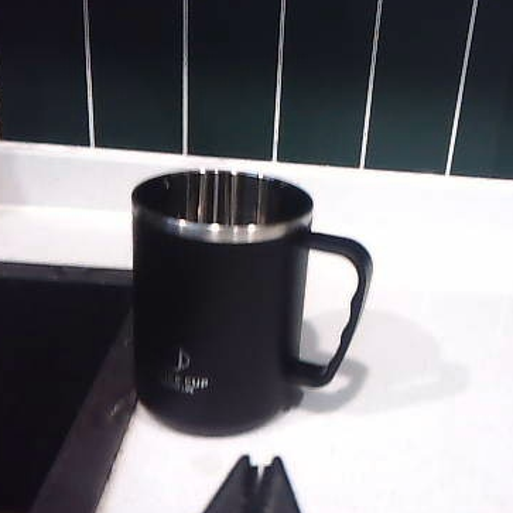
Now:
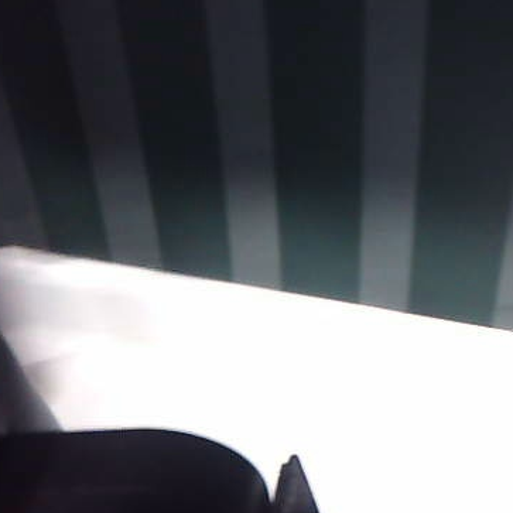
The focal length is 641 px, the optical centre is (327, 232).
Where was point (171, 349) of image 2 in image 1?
[15, 204]
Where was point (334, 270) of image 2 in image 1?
[141, 123]
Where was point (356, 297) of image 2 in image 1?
[159, 144]
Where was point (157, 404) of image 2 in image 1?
[7, 225]
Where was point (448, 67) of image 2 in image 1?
out of view
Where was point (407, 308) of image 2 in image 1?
[195, 149]
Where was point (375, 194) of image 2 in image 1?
[166, 60]
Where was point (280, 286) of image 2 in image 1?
[102, 140]
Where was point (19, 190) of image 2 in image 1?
out of view
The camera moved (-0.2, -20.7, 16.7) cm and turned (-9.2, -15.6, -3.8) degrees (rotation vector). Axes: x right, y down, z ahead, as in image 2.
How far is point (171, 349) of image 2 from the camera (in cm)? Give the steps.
In image 1: (15, 204)
Lens distortion: small
Corrected for the turn = (15, 204) rotated by (9.2, 15.6, 3.8) degrees = (211, 92)
Disparity in y = 92 − 349 = -257 px
Pixels from centre = 92 − 232 = -140 px
Depth = (focal length × move down − pixels from centre × move ahead) / disparity = (641 × (-20.7) − (-140) × 16.7) / (-257) = (-13268.7 − (-2338)) / (-257) = -10930.7 / (-257) = 42.5 cm
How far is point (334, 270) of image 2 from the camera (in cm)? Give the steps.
In image 1: (141, 123)
Lens distortion: small
Corrected for the turn = (141, 123) rotated by (9.2, 15.6, 3.8) degrees = (328, 13)
Disparity in y = 13 − 270 = -257 px
Pixels from centre = 13 − 232 = -219 px
Depth = (focal length × move down − pixels from centre × move ahead) / disparity = (641 × (-20.7) − (-219) × 16.7) / (-257) = (-13268.7 − (-3657.3)) / (-257) = -9611.4 / (-257) = 37.4 cm
